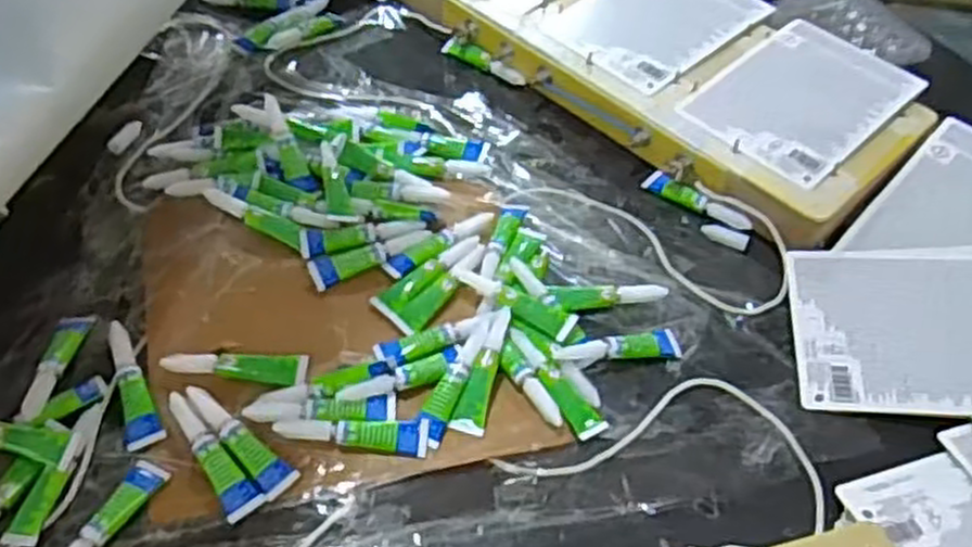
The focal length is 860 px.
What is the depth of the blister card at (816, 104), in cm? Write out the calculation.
Endpoints: (677, 109), (926, 82)
True size ~ 18.6 cm
Size in the image = sqrt((926 - 677)**2 + (109 - 82)**2) = 250 px
Distance = focal length * true size / size in the image = 860 * 18.6 / 250 = 64.0 cm
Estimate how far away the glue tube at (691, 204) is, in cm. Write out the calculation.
Endpoints: (646, 177), (751, 230)
True size ~ 8.3 cm
Size in the image = sqrt((751 - 646)**2 + (230 - 177)**2) = 118 px
Distance = focal length * true size / size in the image = 860 * 8.3 / 118 = 60.5 cm
